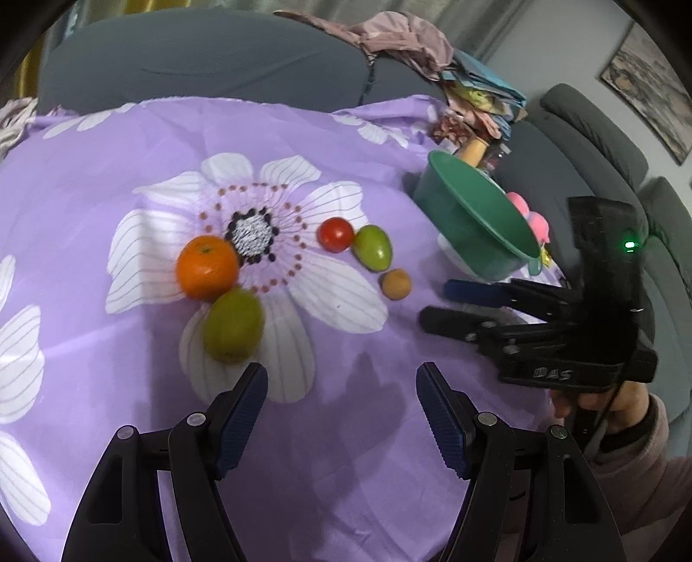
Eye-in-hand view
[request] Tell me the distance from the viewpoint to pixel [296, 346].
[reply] 17.0 cm from the camera.
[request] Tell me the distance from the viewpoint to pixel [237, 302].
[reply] 14.0 cm from the camera.
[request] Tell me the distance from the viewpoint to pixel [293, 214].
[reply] 22.0 cm from the camera.
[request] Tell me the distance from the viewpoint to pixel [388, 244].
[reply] 22.7 cm from the camera.
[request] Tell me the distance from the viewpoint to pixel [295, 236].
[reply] 22.2 cm from the camera.
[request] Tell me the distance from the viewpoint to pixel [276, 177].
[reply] 22.1 cm from the camera.
